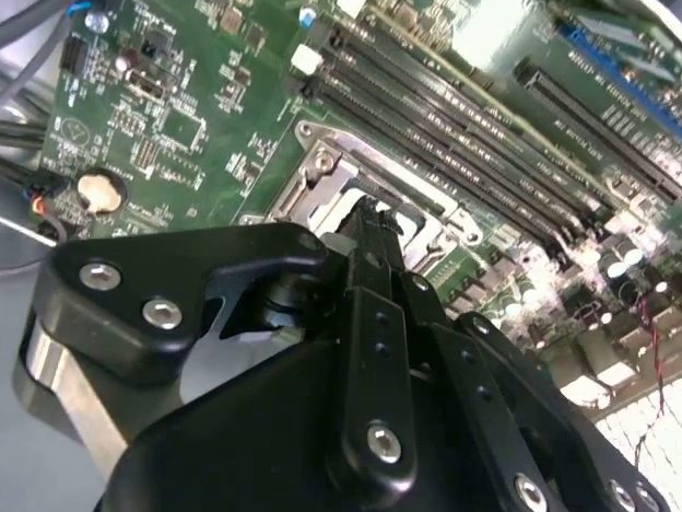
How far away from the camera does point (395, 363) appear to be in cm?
8.0

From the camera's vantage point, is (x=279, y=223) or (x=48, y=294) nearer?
(x=48, y=294)

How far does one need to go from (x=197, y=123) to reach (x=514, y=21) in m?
0.130

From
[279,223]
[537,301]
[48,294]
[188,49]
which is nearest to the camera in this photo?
[48,294]

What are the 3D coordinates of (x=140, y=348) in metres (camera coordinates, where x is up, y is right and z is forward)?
(-0.014, -0.030, 0.065)

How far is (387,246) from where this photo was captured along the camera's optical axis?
5.59 inches

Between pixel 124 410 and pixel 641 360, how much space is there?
25.2 centimetres

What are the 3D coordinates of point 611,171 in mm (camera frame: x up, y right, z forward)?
(37, 117, 186)

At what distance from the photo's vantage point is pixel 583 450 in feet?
0.276

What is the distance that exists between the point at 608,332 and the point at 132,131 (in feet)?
0.847

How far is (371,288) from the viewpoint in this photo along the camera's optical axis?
11.1 centimetres

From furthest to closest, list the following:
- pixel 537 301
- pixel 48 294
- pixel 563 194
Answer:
pixel 537 301, pixel 563 194, pixel 48 294

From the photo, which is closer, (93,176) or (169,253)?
(169,253)

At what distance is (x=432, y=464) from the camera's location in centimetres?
7.1

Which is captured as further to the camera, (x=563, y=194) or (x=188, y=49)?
(x=563, y=194)

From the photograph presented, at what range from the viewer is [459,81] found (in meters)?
0.166

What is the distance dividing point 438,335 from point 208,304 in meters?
0.051

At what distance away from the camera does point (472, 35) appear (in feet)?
0.518

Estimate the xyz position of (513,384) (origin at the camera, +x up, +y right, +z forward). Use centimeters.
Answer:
(-3.0, 4.0, 10.1)

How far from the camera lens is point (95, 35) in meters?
0.164

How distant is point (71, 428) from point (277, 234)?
58mm

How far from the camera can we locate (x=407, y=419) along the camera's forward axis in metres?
0.069

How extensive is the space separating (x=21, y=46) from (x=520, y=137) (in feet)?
0.704
